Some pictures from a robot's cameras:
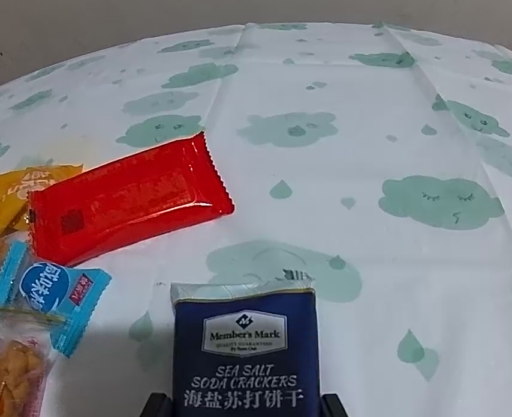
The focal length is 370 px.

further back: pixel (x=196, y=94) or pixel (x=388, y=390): pixel (x=196, y=94)
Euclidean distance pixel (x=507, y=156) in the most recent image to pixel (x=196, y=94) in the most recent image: 25cm
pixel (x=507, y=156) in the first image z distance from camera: 22cm
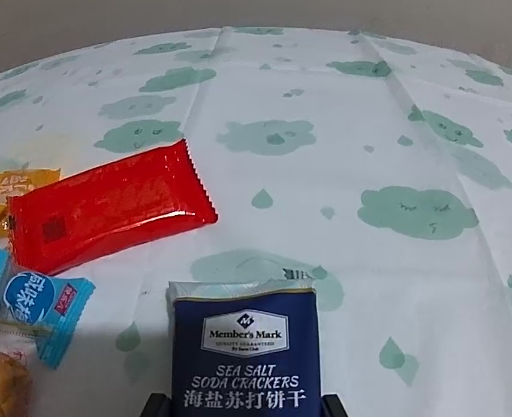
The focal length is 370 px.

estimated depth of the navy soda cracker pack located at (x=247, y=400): 10cm
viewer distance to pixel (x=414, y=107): 29cm
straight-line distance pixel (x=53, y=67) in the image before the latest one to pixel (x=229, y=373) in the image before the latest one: 57cm
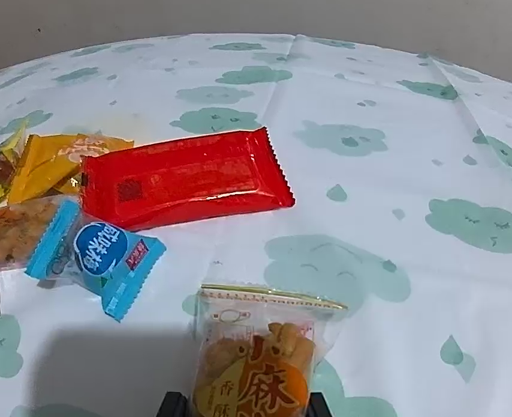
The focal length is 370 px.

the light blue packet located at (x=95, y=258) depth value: 14cm
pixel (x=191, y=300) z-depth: 15cm
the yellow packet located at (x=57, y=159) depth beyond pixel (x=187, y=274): 4cm
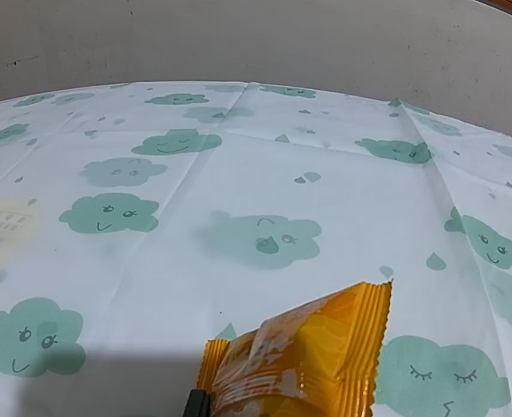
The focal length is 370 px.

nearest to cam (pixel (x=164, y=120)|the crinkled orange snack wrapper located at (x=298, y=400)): the crinkled orange snack wrapper located at (x=298, y=400)
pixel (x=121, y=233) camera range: 20cm
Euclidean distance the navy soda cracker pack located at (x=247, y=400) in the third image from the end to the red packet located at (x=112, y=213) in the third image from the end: 12cm
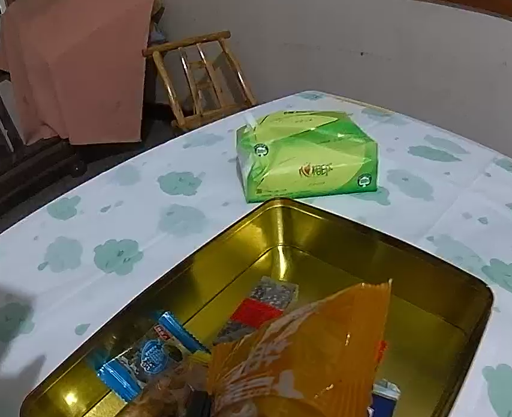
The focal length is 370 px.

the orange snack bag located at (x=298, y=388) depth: 7cm
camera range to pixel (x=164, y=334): 21cm
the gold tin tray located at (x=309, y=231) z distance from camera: 28cm
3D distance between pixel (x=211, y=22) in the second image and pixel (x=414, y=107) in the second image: 93cm
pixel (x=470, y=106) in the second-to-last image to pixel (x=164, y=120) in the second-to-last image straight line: 99cm
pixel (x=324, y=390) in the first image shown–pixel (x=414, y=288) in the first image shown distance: 6cm
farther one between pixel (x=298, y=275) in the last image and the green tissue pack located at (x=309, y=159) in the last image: the green tissue pack located at (x=309, y=159) in the last image
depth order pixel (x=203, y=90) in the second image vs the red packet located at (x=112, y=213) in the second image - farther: pixel (x=203, y=90) in the second image
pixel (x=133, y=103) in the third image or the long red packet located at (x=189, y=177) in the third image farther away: pixel (x=133, y=103) in the third image
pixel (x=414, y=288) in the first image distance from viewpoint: 15cm
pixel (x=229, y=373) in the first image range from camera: 11cm
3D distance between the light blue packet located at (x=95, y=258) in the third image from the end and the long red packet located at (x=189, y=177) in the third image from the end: 7cm
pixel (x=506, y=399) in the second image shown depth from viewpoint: 12cm
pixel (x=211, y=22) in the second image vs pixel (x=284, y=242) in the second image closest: pixel (x=284, y=242) in the second image
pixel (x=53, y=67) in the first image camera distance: 50cm
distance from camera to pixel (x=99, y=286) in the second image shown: 16cm
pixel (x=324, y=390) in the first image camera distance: 12cm
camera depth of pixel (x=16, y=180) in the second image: 20cm
